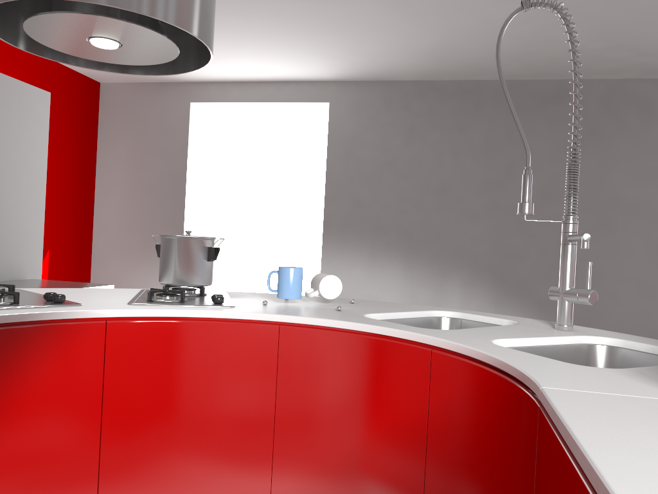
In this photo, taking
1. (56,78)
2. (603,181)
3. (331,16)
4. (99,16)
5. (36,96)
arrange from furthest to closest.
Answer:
(56,78) > (603,181) > (36,96) > (331,16) > (99,16)

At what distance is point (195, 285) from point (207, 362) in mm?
370

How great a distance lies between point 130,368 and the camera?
1.52 meters

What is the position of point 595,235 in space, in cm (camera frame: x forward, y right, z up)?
(485, 227, 10)

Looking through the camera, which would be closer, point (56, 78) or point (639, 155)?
point (639, 155)

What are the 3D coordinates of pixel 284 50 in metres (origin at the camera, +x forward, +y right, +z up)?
(4.54, -0.35, 1.56)

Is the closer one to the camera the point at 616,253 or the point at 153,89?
the point at 616,253

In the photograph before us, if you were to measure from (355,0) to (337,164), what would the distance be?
1.93 meters

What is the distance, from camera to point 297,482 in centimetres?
155

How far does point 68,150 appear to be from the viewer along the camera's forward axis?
5383mm

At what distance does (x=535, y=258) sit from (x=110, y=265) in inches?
161

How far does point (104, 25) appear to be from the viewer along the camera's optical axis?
5.20ft

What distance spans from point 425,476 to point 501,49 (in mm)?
3734

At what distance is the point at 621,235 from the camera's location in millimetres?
4804

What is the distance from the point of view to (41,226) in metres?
4.65

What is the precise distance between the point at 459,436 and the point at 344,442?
1.24 feet

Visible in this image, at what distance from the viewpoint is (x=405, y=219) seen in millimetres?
5174

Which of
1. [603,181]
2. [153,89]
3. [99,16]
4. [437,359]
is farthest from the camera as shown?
[153,89]

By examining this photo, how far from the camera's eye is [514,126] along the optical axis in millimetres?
4986

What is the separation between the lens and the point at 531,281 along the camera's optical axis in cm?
495

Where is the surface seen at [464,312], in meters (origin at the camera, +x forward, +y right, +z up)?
(1.86, 0.44, -0.21)

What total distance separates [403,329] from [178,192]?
15.1 feet

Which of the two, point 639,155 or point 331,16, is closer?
point 331,16
